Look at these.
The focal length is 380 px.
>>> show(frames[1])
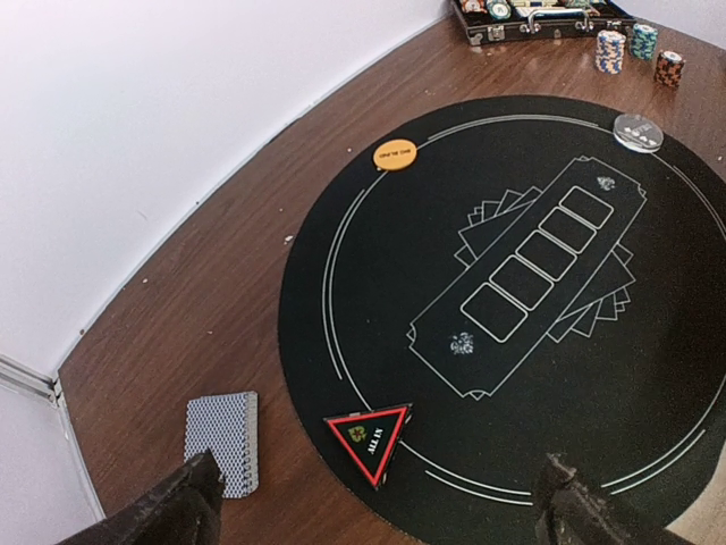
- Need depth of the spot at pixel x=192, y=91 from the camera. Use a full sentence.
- The depth at the spot at pixel x=192, y=91 is 0.417 m.
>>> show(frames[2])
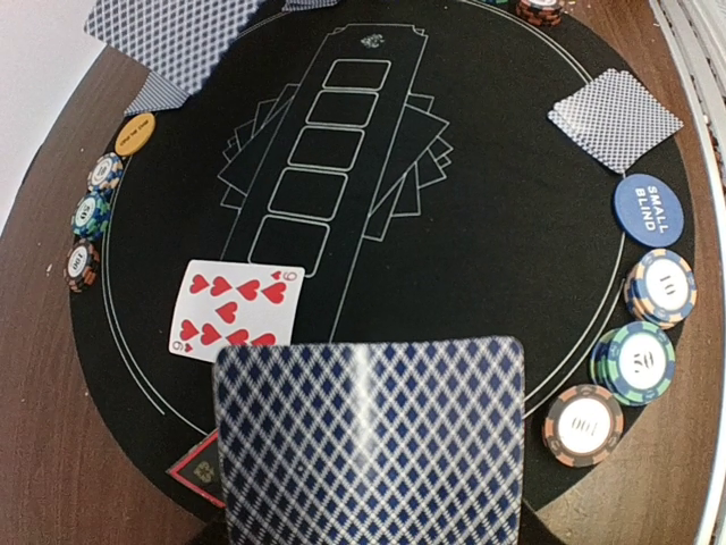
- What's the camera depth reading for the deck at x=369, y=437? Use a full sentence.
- The deck at x=369, y=437 appears at a camera distance of 0.061 m.
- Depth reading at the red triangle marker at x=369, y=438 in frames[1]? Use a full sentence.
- The red triangle marker at x=369, y=438 in frames[1] sits 0.265 m from the camera.
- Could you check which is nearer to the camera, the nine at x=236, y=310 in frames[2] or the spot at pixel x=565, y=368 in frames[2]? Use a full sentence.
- Of the nine at x=236, y=310 in frames[2] and the spot at pixel x=565, y=368 in frames[2], nearest the camera position is the spot at pixel x=565, y=368 in frames[2].
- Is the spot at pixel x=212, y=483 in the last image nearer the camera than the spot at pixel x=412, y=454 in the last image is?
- No
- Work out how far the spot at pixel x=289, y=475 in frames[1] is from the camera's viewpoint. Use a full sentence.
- Relative to the camera, the spot at pixel x=289, y=475 in frames[1] sits at a depth of 0.268 m.
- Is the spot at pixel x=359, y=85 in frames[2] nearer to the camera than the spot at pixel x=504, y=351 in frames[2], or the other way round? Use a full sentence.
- Of the spot at pixel x=504, y=351 in frames[2] and the spot at pixel x=359, y=85 in frames[2], nearest the camera position is the spot at pixel x=504, y=351 in frames[2].
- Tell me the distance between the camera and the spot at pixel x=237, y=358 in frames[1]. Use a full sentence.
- The distance from the camera to the spot at pixel x=237, y=358 in frames[1] is 0.336 m.
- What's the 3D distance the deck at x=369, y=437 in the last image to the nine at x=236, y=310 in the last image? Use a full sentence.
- The actual distance between the deck at x=369, y=437 in the last image and the nine at x=236, y=310 in the last image is close to 0.171 m.
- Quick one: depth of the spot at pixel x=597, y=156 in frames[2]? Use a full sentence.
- The spot at pixel x=597, y=156 in frames[2] sits 0.198 m from the camera.
